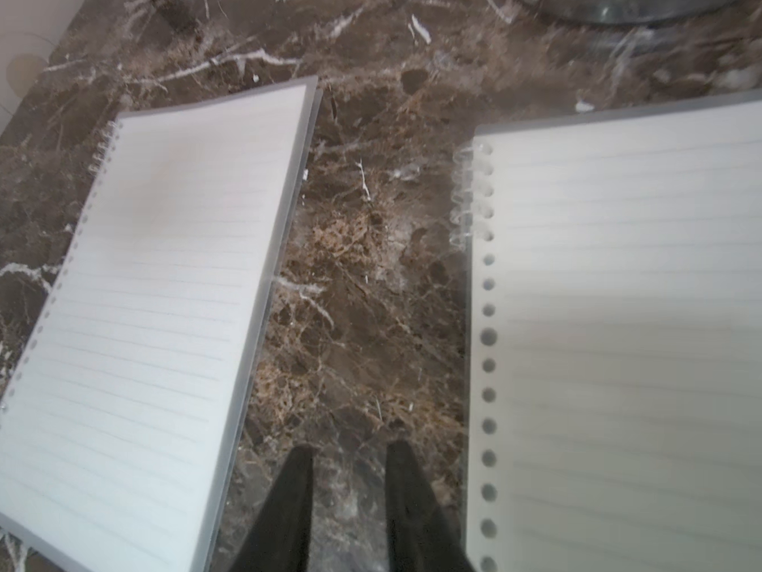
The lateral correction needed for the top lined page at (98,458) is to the left.
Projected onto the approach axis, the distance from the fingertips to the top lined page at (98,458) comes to 0.07 m.
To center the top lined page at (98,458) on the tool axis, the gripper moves 0.13 m left and 0.10 m down.
